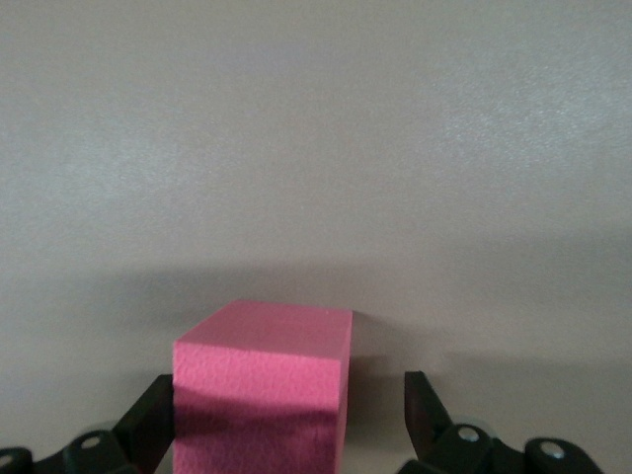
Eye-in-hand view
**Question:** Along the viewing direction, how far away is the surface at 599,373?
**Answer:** The surface at 599,373 sits about 16.7 cm away.

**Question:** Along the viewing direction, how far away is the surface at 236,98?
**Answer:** The surface at 236,98 sits about 18.2 cm away.

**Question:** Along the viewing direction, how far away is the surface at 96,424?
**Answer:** The surface at 96,424 sits about 20.3 cm away.

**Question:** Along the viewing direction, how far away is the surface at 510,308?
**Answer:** The surface at 510,308 sits about 17.1 cm away.

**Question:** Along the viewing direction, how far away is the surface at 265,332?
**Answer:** The surface at 265,332 sits about 14.5 cm away.

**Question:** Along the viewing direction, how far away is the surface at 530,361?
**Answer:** The surface at 530,361 sits about 17.1 cm away.

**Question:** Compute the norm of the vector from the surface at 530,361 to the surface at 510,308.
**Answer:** That's roughly 2.6 cm.

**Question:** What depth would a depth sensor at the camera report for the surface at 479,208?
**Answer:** The surface at 479,208 sits about 16.9 cm away.

